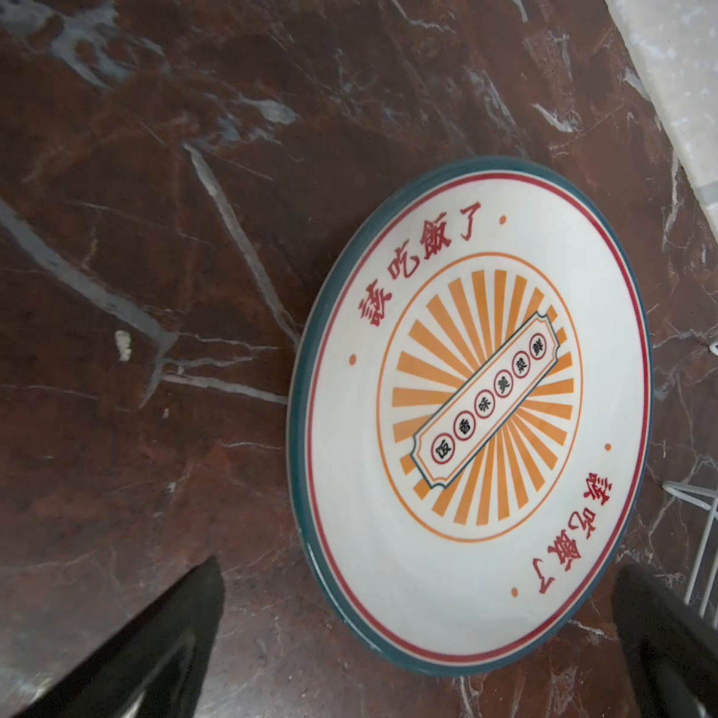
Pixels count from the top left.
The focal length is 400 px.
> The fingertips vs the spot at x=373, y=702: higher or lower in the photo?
The fingertips are higher in the photo.
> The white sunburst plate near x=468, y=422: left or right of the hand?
Right for the white sunburst plate near x=468, y=422.
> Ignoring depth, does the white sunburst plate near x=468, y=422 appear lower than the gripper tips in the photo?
No.
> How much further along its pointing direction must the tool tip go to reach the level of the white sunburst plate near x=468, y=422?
Approximately 8.8 centimeters.
